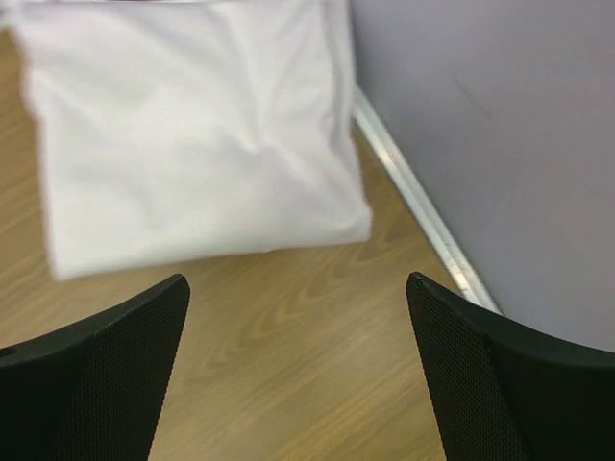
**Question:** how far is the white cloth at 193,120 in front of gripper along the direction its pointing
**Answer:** 5.7 in.

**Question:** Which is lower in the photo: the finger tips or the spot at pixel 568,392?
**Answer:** The spot at pixel 568,392 is lower in the photo.

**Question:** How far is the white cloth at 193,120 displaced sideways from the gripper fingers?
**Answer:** That's 2.9 in to the left.

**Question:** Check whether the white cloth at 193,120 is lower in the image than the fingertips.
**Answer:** No.

